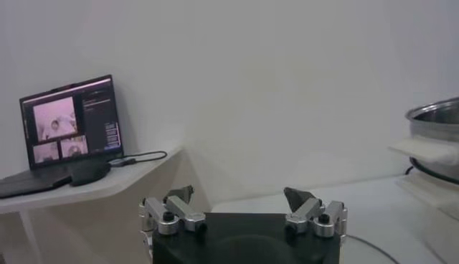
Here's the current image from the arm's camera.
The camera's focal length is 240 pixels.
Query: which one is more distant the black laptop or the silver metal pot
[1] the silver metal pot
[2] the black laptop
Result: [2] the black laptop
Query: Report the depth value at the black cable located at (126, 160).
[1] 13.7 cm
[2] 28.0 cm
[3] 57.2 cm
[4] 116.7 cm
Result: [3] 57.2 cm
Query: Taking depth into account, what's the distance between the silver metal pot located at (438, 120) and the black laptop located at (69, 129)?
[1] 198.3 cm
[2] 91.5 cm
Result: [2] 91.5 cm
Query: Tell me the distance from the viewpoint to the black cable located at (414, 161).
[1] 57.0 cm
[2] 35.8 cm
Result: [2] 35.8 cm
